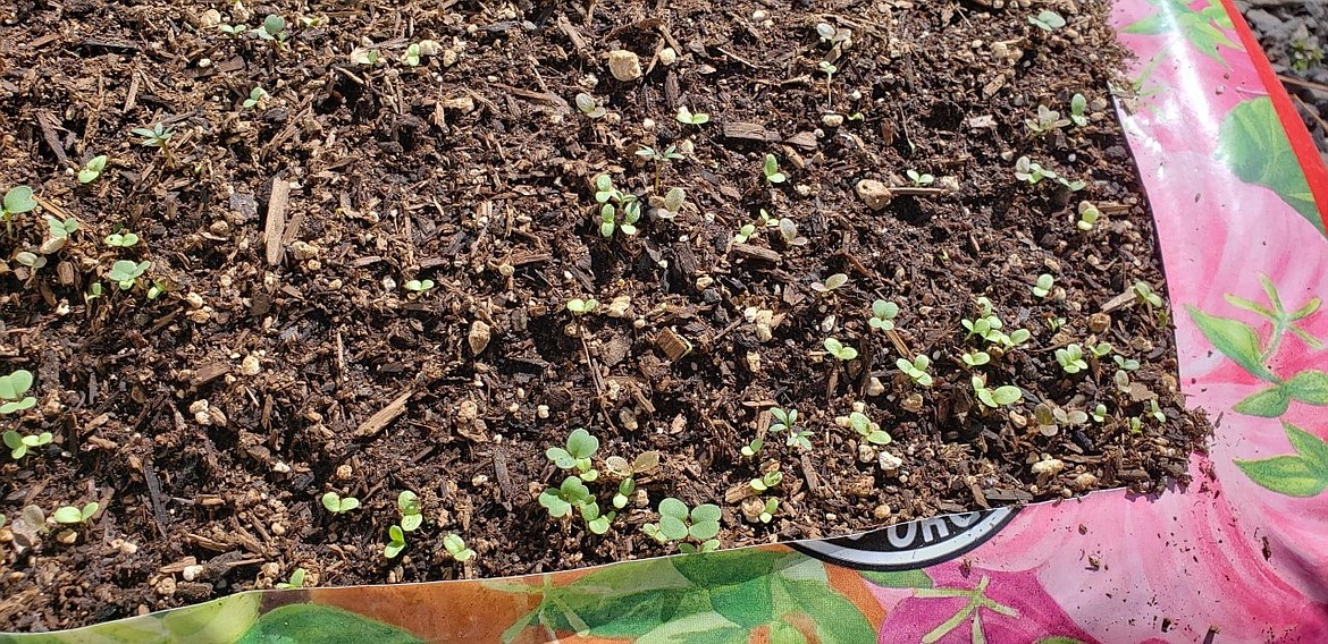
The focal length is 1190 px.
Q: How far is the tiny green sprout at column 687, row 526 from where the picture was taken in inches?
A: The depth is 13.5 inches.
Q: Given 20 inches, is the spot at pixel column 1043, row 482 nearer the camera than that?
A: yes
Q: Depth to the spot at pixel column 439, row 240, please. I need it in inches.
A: That's 15.2 inches.
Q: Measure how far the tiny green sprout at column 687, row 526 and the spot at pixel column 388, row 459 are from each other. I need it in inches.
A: That's roughly 3.6 inches.
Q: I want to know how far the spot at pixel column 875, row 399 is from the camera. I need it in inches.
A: Roughly 14.7 inches.
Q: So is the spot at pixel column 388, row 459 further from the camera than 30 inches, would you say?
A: no
